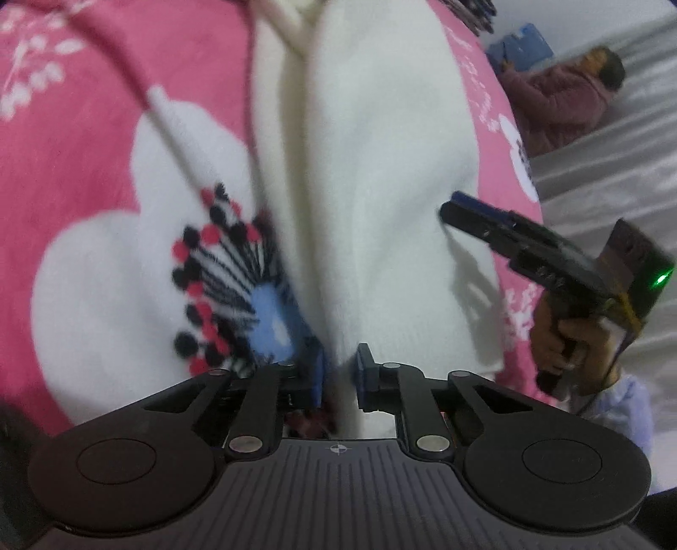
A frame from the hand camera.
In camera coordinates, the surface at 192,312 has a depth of 12.6 centimetres.
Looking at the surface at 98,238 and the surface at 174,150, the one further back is the surface at 174,150.
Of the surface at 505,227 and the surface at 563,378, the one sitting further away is the surface at 563,378.
